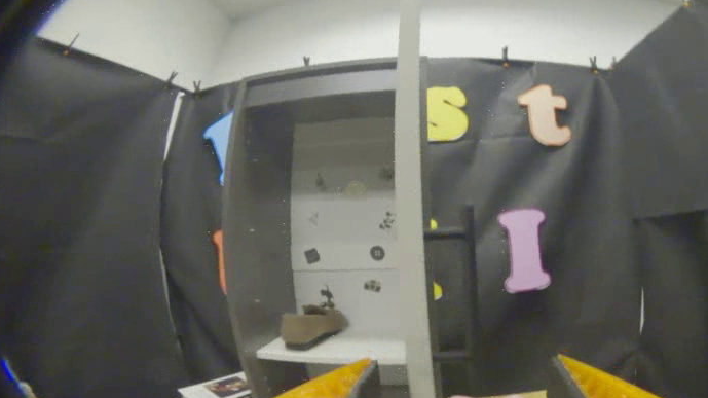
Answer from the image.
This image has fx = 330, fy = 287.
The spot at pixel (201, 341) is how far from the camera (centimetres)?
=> 106.1 centimetres
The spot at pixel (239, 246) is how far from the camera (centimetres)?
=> 63.0 centimetres
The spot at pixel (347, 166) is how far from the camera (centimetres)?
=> 86.2 centimetres
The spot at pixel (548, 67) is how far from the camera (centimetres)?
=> 94.1 centimetres
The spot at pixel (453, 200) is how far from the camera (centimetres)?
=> 98.5 centimetres
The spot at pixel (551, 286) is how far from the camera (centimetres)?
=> 84.2 centimetres
